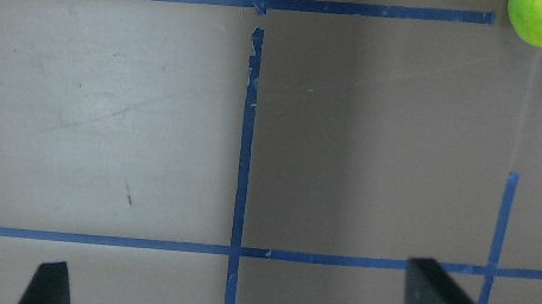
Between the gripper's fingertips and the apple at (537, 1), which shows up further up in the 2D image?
The apple at (537, 1).

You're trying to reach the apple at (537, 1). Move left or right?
Right.

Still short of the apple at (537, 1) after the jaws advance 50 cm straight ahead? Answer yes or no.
No.

